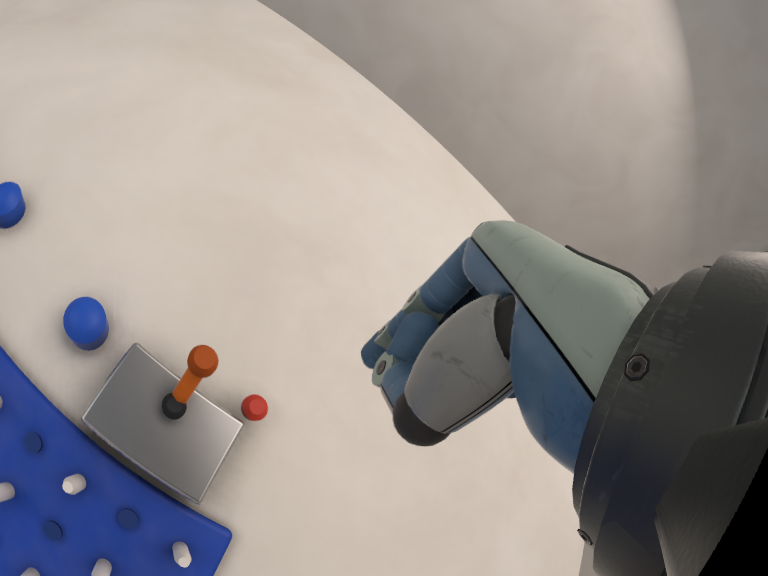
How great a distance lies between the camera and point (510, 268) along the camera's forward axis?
0.270ft

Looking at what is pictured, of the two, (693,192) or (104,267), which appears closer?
(104,267)

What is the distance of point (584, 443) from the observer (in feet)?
0.141

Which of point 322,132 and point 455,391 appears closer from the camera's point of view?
point 455,391

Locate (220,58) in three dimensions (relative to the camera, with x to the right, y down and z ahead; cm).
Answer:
(-34.2, -48.0, 55.1)

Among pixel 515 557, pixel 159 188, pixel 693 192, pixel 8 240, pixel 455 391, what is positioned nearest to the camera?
pixel 455 391

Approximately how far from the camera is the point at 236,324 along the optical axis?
38.7cm

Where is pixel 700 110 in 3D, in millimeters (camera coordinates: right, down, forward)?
(1557, -873, 1013)

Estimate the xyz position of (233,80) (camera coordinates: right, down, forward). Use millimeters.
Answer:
(-297, -409, 548)

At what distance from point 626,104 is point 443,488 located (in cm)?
176.4

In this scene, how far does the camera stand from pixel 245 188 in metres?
0.473

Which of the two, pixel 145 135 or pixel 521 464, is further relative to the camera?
pixel 521 464

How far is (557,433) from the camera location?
5.4 cm

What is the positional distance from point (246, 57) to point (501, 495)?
40.48 inches

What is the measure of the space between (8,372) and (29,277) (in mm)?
113

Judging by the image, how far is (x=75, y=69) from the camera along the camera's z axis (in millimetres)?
333

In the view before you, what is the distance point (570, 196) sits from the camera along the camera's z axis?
5.432 ft

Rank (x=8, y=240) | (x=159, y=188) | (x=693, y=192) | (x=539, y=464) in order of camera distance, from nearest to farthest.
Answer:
(x=8, y=240) → (x=159, y=188) → (x=539, y=464) → (x=693, y=192)

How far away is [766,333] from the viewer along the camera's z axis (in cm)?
2.0

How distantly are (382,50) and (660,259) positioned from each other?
2.013 m

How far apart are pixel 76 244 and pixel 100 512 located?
294 mm

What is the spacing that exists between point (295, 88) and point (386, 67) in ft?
3.695

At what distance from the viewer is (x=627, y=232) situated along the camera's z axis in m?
1.643
